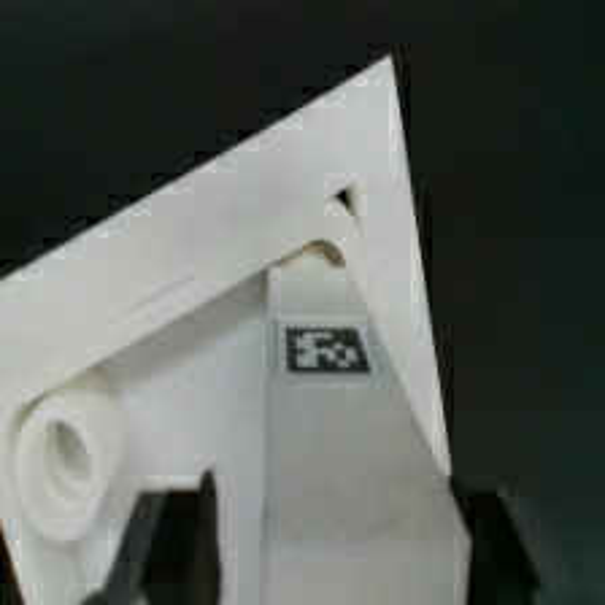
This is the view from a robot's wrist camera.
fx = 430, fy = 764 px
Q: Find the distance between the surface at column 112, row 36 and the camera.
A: 176 mm
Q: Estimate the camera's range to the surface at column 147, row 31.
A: 176 mm
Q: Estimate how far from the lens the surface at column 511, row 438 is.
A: 210 mm
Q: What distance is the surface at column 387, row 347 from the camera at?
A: 172 mm
